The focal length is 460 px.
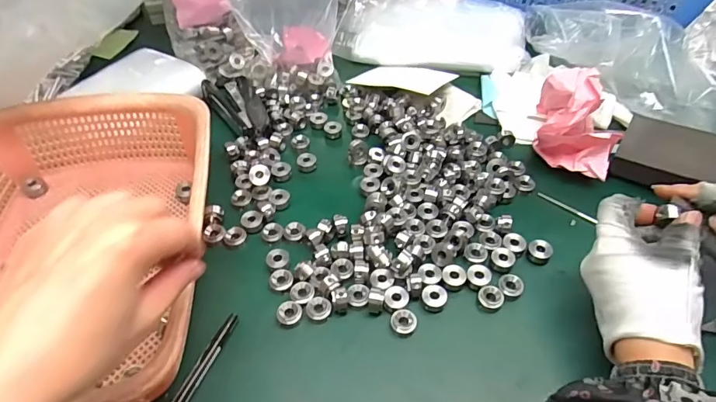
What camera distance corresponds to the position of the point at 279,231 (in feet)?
1.354

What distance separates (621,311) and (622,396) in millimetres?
53

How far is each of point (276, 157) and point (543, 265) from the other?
0.277m

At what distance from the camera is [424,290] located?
36.5cm

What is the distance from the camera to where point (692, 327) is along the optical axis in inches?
10.60

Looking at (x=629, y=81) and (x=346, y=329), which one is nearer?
(x=346, y=329)

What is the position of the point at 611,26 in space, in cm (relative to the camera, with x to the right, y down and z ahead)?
(27.0, -18.6, 48.8)

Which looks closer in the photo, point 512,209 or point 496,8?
point 512,209

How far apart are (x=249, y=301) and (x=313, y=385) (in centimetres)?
8.7

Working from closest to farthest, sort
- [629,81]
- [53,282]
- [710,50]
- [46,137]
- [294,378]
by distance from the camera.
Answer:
[53,282] → [294,378] → [46,137] → [629,81] → [710,50]

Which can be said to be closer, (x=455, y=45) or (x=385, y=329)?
(x=385, y=329)

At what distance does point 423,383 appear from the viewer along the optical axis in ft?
1.076

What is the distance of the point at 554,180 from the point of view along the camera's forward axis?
45.9cm

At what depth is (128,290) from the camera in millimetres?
200

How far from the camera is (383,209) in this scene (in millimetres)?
419

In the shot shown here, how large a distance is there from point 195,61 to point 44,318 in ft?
1.417

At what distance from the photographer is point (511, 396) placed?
321 mm

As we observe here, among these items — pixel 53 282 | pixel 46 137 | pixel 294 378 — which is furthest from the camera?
pixel 46 137

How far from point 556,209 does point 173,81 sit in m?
0.451

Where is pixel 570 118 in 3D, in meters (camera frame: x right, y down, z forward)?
(0.203, -0.079, 0.439)

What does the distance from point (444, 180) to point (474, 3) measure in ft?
1.081

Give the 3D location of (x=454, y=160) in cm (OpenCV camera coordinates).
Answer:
(9.6, -4.0, 45.5)

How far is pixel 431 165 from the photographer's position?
0.443 meters
